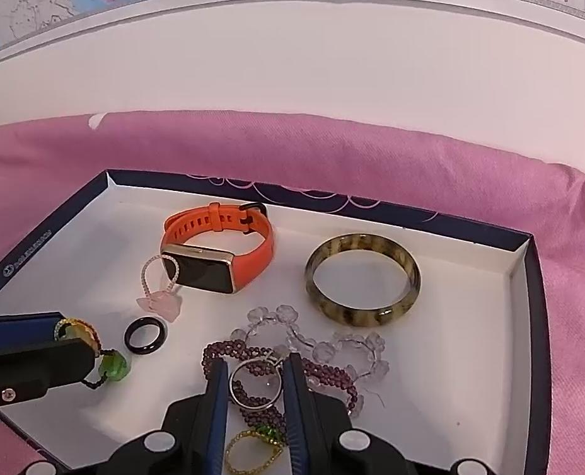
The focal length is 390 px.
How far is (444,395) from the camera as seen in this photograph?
15.0 centimetres

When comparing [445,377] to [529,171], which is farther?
[529,171]

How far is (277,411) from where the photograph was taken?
5.82 inches

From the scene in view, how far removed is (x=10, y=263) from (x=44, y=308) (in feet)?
0.132

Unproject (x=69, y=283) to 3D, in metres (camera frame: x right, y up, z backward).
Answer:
(-0.142, -0.028, -0.216)

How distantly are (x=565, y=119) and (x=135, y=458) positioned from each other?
295mm

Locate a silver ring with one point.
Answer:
(254,383)

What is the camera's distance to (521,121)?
227 millimetres

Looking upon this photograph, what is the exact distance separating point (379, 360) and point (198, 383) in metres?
0.082

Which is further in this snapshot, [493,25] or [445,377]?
[493,25]

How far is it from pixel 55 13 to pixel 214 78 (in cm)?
21.0

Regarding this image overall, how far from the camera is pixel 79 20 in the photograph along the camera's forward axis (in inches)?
11.83

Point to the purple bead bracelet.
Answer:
(218, 352)

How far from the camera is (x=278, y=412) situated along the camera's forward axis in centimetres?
14.7

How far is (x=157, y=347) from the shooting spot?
17.6 cm

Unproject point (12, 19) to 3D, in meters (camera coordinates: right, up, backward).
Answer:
(-0.323, 0.278, -0.320)

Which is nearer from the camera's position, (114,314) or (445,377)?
(445,377)

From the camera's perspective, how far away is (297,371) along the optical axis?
10.6 cm

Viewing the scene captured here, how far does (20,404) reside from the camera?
0.487ft
